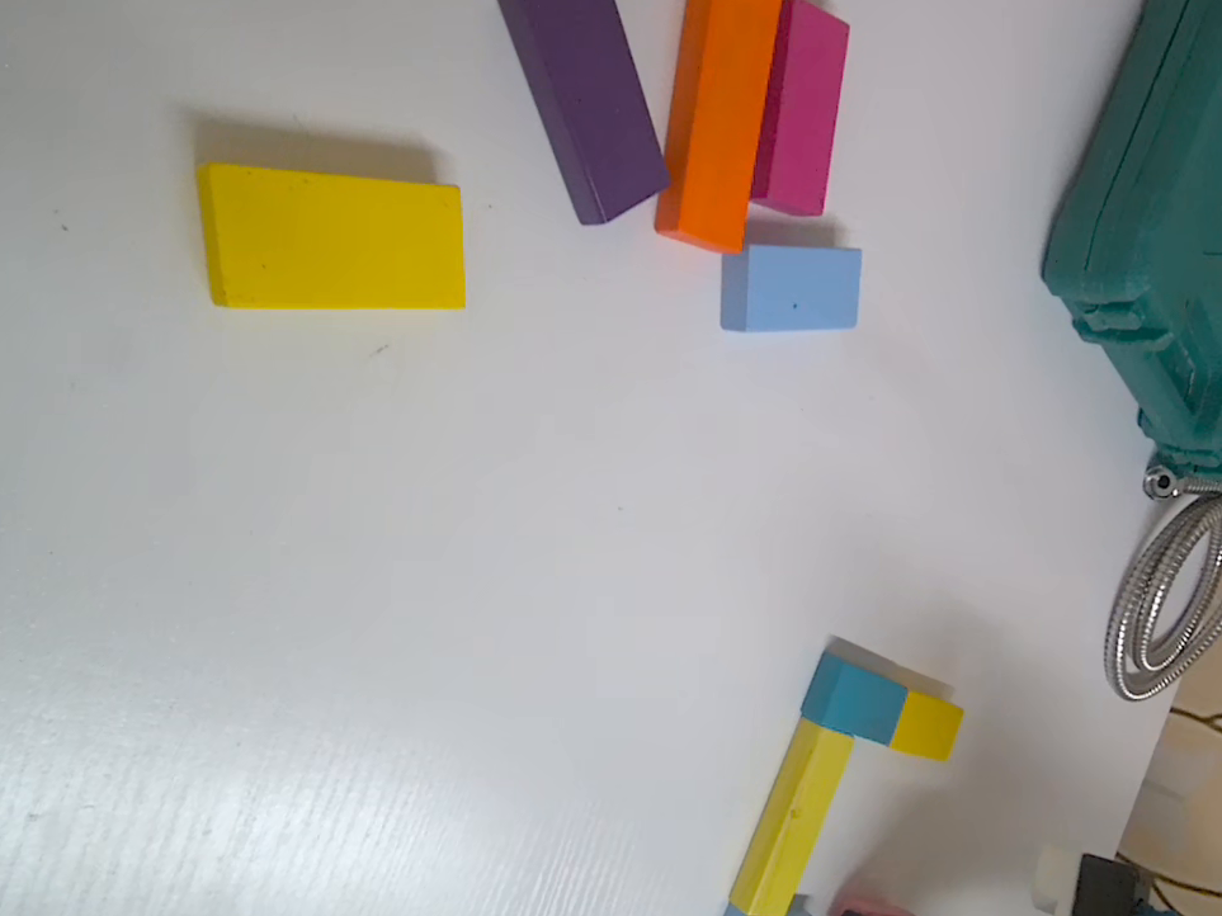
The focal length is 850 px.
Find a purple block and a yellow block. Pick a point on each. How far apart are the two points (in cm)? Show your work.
Purple block: pixel (560, 13), depth ≈ 23.3 cm
Yellow block: pixel (315, 240), depth ≈ 20.6 cm
Gap across the image ≈ 8.7 cm
Depth gap = 23.3 - 20.6 = 2.7 cm
Distance = sqrt(gap across the image^2 + depth gap^2) = sqrt(8.7^2 + 2.7^2) = 9.1 cm
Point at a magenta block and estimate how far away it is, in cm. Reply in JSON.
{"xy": [806, 81], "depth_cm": 29.0}
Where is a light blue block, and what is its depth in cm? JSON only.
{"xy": [788, 288], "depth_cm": 30.8}
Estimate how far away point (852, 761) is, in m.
0.43
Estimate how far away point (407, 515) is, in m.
0.25
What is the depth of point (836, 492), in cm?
37.4
